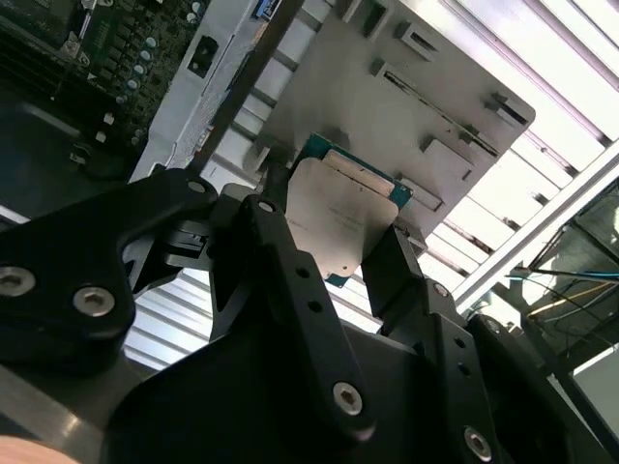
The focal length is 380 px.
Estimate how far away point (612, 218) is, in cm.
133.3
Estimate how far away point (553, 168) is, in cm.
40.0
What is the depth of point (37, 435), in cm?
5.2
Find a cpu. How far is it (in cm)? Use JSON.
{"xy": [338, 209], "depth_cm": 14.5}
